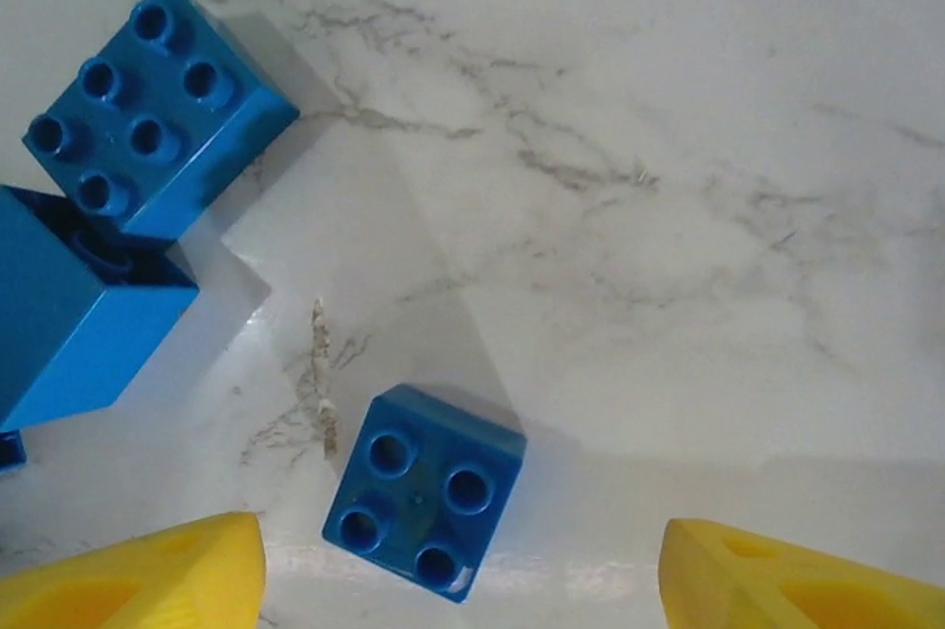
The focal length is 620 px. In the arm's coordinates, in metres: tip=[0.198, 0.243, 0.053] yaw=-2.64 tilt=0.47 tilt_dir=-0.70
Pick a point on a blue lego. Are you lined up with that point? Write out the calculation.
Blue lego: at (433, 470)
Where the gripper would land: (482, 510)
Error right in the picture: about -0.010 m
Error up in the picture: about 0.007 m
Picture right, in the arm's axes = (cos(yaw), sin(yaw)) = (cos(-2.64), sin(-2.64)) = (-0.877, -0.481)
Picture up, in the arm's axes = (-sin(yaw), cos(yaw)) = (0.481, -0.877)
Move = error right * picture right + error up * picture up = -0.010 * (-0.877, -0.481) + 0.007 * (0.481, -0.877) = (0.012, -0.001) m
Goal = tip + move = (0.198, 0.243) + (0.012, -0.001) = (0.210, 0.242) m
Distance to move = sqrt(0.012^2 + (-0.001)^2) = 0.012 m
Lined up (within 0.02 m)? 0.012 < 0.02, so yes
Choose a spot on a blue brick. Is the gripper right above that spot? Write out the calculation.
Blue brick: at (163, 119)
Where the gripper would land: (482, 510)
Error right in the picture: about -0.065 m
Error up in the picture: about 0.075 m
Picture right, in the arm's axes = (cos(yaw), sin(yaw)) = (cos(-2.64), sin(-2.64)) = (-0.877, -0.481)
Picture up, in the arm's axes = (-sin(yaw), cos(yaw)) = (0.481, -0.877)
Move = error right * picture right + error up * picture up = -0.065 * (-0.877, -0.481) + 0.075 * (0.481, -0.877) = (0.093, -0.035) m
Goal = tip + move = (0.198, 0.243) + (0.093, -0.035) = (0.291, 0.208) m
Distance to move = sqrt(0.093^2 + (-0.035)^2) = 0.099 m
Lined up (within 0.02 m)? 0.099 >= 0.02, so no
